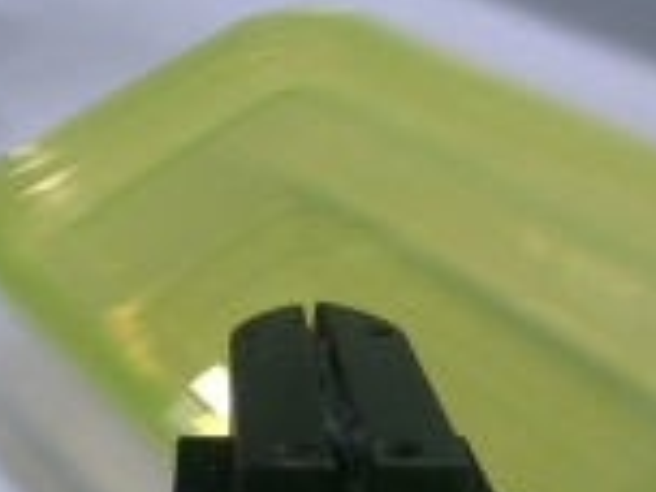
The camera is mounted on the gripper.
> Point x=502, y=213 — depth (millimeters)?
254 mm
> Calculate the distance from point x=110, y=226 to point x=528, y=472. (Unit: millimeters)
128 mm
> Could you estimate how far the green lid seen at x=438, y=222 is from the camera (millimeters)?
254 mm
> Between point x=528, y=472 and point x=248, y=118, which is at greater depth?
Point x=248, y=118
